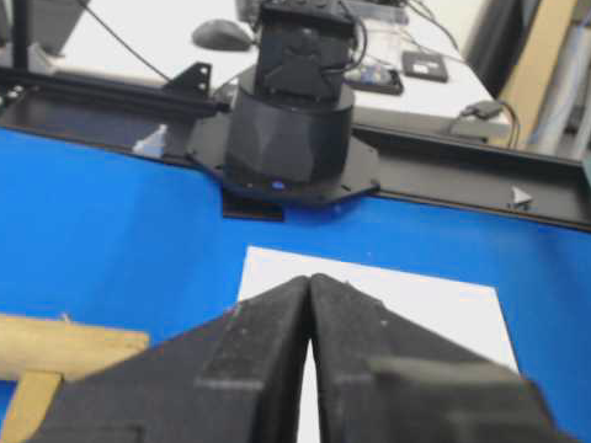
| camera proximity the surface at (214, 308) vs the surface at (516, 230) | The surface at (214, 308) |
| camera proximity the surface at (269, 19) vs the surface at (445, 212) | The surface at (269, 19) |
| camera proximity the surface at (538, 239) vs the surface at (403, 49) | The surface at (538, 239) |
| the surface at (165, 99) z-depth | 89.8 cm |
